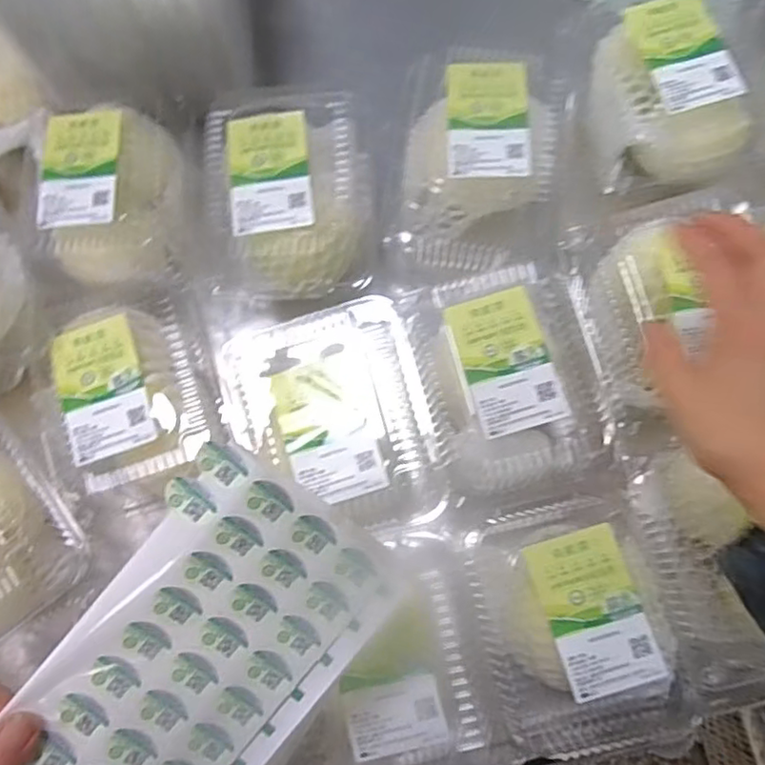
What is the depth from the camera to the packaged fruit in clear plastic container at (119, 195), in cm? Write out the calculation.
Edge pixels: (109, 106), (109, 286)
True size across the line of sight ≈ 14.8 cm
Size in the image = 286 - 106 = 180 px
Focal length ≈ 620 px
Depth = focal length × true size / size in the image = 620 × 14.8 / 180 = 51.0 cm
